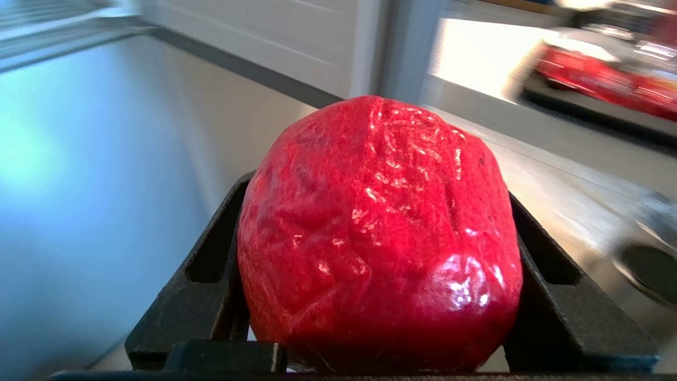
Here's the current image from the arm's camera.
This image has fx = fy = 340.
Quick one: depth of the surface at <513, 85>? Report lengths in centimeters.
43
